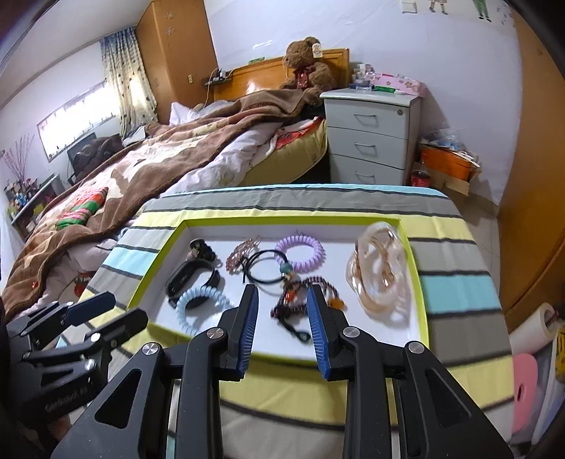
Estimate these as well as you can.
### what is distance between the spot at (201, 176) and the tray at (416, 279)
60.9 cm or so.

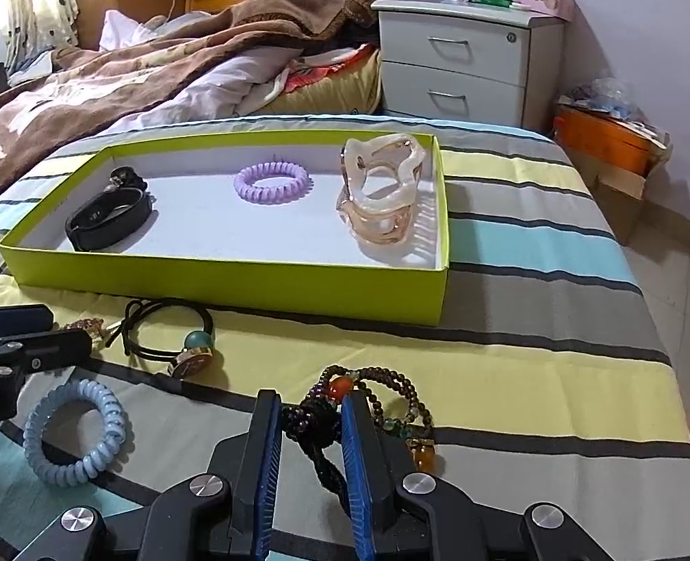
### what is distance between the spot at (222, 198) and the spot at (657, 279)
117.4 cm or so.

